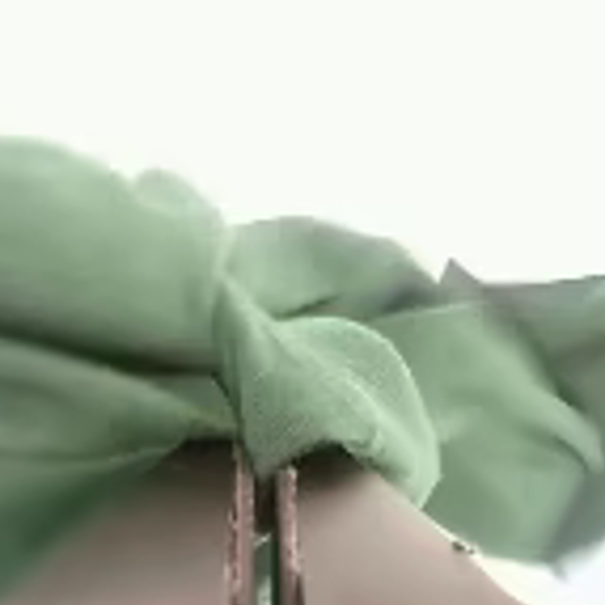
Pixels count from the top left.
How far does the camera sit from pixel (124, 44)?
I'd estimate 0.382 m.
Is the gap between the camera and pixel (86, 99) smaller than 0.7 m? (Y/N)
Y
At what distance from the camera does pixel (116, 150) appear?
Roughly 0.385 m.
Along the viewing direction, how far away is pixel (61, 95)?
It's 0.363 m away.
